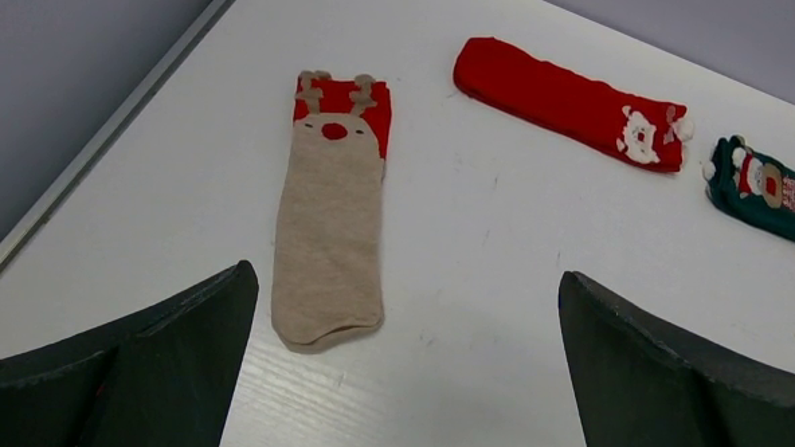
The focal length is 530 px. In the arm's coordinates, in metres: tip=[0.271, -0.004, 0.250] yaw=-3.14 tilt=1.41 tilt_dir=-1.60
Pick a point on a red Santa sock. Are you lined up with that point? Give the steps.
Red Santa sock: pixel (571, 105)
Where the gripper would land, going straight down: (342, 417)
Offset right in the image ≈ 0.194 m
Offset up in the image ≈ 0.298 m
Image right, in the arm's axes = (cos(yaw), sin(yaw)) = (cos(-3.14), sin(-3.14)) = (-1.000, -0.002)
Image up, in the arm's axes = (-sin(yaw), cos(yaw)) = (0.002, -1.000)
Move = offset right × image right + offset up × image up = 0.194 × (-1.000, -0.002) + 0.298 × (0.002, -1.000) = (-0.193, -0.298) m
Target = tip + move = (0.271, -0.004) + (-0.193, -0.298) = (0.078, -0.302) m
Distance to move = √((-0.193)² + (-0.298)²) = 0.355 m
Lined up (within 0.02 m)? 0.355 ≥ 0.02, so no
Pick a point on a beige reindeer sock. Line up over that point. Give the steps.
Beige reindeer sock: pixel (332, 228)
Where the gripper would land, going straight down: (342, 417)
Offset right in the image ≈ -0.021 m
Offset up in the image ≈ 0.134 m
Image right, in the arm's axes = (cos(yaw), sin(yaw)) = (cos(-3.14), sin(-3.14)) = (-1.000, -0.002)
Image up, in the arm's axes = (-sin(yaw), cos(yaw)) = (0.002, -1.000)
Move = offset right × image right + offset up × image up = -0.021 × (-1.000, -0.002) + 0.134 × (0.002, -1.000) = (0.021, -0.134) m
Target = tip + move = (0.271, -0.004) + (0.021, -0.134) = (0.292, -0.138) m
Distance to move = √(0.021² + (-0.134)²) = 0.136 m
Lined up to begin with (within 0.02 m)? 0.136 ≥ 0.02, so no
